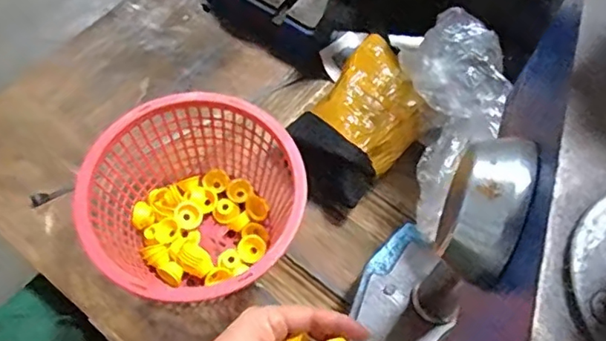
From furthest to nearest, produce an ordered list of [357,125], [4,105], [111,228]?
1. [4,105]
2. [357,125]
3. [111,228]

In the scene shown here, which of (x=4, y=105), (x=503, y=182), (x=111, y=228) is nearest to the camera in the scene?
(x=503, y=182)

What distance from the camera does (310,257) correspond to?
510 mm

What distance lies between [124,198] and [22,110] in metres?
0.17

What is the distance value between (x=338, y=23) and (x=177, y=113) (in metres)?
0.20

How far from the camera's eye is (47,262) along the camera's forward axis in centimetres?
50.4

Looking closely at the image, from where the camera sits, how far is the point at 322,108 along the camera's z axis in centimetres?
50.9

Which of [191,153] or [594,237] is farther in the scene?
[191,153]

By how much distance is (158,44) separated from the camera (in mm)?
616

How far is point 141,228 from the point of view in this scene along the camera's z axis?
0.50m

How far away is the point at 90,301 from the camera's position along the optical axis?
0.49 metres

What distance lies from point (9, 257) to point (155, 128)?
0.81 metres

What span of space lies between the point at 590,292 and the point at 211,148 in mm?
422

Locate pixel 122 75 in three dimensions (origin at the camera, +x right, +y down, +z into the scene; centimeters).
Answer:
(-19.3, -10.2, 59.9)

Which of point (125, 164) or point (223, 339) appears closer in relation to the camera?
point (223, 339)

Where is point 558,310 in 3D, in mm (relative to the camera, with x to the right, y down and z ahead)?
(58, 32, 126)

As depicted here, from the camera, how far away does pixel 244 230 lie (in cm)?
50.4

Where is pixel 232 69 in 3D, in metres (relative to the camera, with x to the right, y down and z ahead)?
(-0.077, -0.111, 0.608)

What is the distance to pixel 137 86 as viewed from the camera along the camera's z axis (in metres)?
0.58

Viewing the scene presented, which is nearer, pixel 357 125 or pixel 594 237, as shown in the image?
pixel 594 237

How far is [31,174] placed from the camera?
535mm

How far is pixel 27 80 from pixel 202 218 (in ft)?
0.78

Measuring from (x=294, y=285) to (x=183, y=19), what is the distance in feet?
1.09
